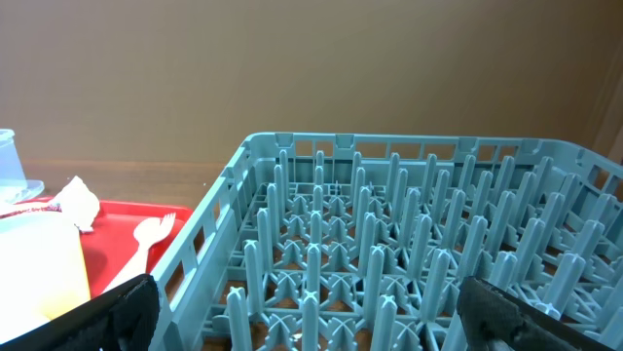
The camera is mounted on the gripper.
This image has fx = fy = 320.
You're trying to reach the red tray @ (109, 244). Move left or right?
Left.
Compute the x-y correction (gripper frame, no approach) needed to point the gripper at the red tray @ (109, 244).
Left: 25.6 centimeters, down: 17.6 centimeters.
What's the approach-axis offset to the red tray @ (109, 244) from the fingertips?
Around 25.3 centimeters.
